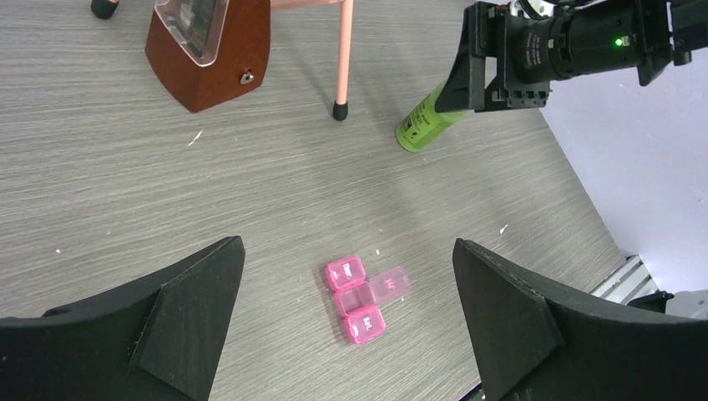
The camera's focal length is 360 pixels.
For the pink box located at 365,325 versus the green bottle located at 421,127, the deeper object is the green bottle.
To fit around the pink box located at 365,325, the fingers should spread 4.1 centimeters.
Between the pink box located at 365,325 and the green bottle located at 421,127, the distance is 26.3 centimeters.
